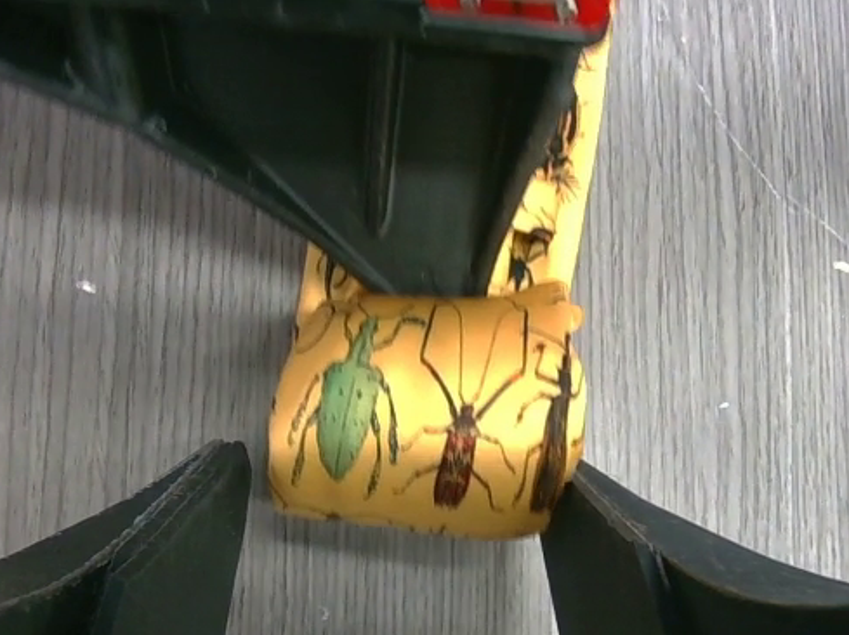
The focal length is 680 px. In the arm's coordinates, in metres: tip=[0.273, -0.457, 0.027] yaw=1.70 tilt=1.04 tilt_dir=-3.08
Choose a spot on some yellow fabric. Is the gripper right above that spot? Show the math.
Yellow fabric: at (429, 413)
Spot straight below the gripper: (390, 461)
Offset right in the image ≈ 0.003 m
Offset up in the image ≈ 0.008 m
Image right, in the arm's axes = (cos(yaw), sin(yaw)) = (cos(1.70), sin(1.70)) = (-0.129, 0.992)
Image up, in the arm's axes = (-sin(yaw), cos(yaw)) = (-0.992, -0.129)
Move = offset right × image right + offset up × image up = 0.003 × (-0.129, 0.992) + 0.008 × (-0.992, -0.129) = (-0.008, 0.002) m
Target = tip + move = (0.273, -0.457) + (-0.008, 0.002) = (0.265, -0.455) m
Distance to move = √((-0.008)² + 0.002²) = 0.008 m
Lined up (within 0.02 m)? 0.008 < 0.02, so yes
